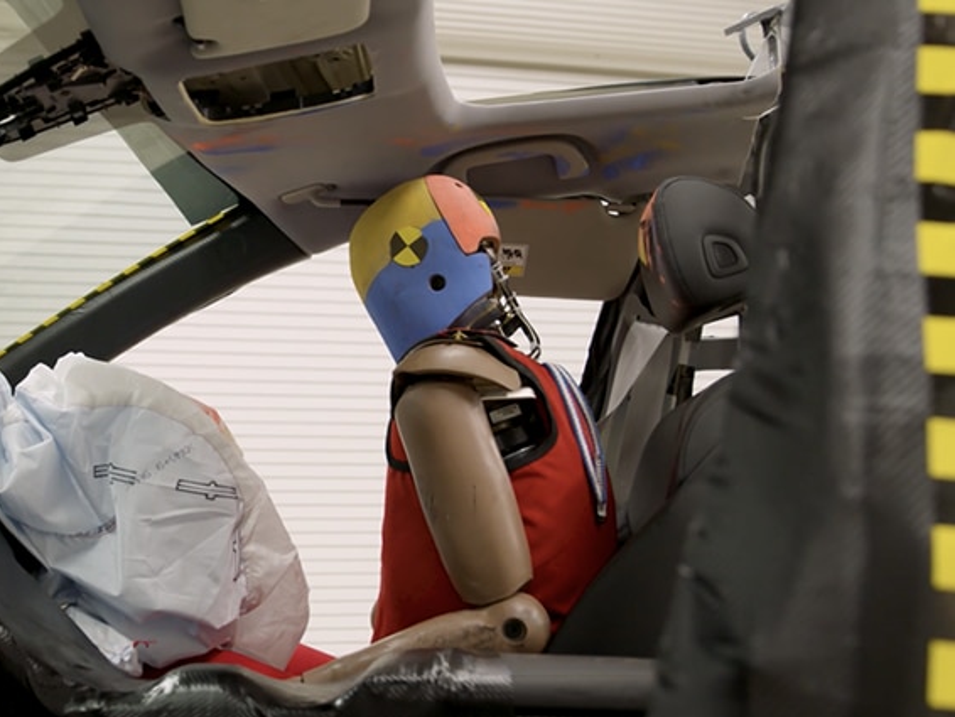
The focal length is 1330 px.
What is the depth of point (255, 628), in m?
1.602
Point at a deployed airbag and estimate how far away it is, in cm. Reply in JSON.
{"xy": [103, 495], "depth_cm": 151.2}
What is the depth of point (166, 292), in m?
2.314
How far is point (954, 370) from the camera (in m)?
0.893
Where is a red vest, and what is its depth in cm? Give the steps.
Pixel: (539, 503)
Edge pixels: (373, 625), (589, 442)
Apparent size = sqrt((589 - 373)^2 + (625 - 442)^2) = 283 px
True size: about 38.4 cm
Distance from the camera = focal length * true size / apparent size = 1330 * 38.4 / 283 = 180.5 cm
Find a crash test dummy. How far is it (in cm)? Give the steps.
Pixel: (471, 439)
Edge pixels: (427, 176), (508, 648)
Apparent size = sqrt((508 - 427)^2 + (648 - 176)^2) = 479 px
True size: about 64.8 cm
Distance from the camera = focal length * true size / apparent size = 1330 * 64.8 / 479 = 179.9 cm
